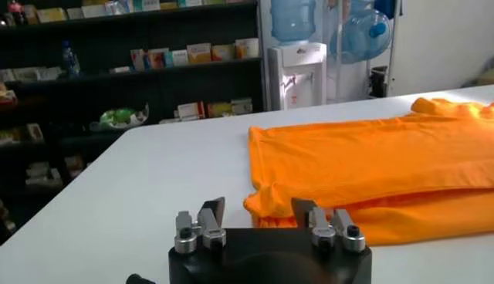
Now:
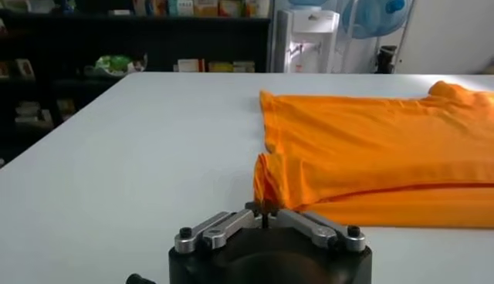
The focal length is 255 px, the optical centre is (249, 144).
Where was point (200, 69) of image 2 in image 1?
[199, 112]
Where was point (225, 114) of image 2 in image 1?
[219, 160]
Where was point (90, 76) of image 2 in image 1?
[96, 131]
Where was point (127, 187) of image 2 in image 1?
[122, 252]
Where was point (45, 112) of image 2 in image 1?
[54, 171]
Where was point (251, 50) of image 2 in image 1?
[246, 88]
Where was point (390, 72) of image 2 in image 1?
[383, 91]
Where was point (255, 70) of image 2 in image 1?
[253, 106]
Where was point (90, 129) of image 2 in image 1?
[88, 192]
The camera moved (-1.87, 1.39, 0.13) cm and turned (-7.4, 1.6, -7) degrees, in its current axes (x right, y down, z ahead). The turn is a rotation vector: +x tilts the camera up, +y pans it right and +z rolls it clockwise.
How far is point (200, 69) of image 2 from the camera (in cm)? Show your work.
Match in image 1: (199, 112)
Lens distortion: small
Without the rotation = (199, 112) rotated by (7.4, -1.6, 7) degrees = (197, 71)
Shift in x = 197 - 200 = -3 px, too small to triangulate
Estimated depth ≈ 174.7 cm
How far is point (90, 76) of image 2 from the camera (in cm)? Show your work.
Match in image 1: (96, 131)
Lens distortion: small
Without the rotation = (96, 131) rotated by (7.4, -1.6, 7) degrees = (88, 77)
Shift in x = 88 - 90 = -2 px, too small to triangulate
Estimated depth ≈ 159.8 cm
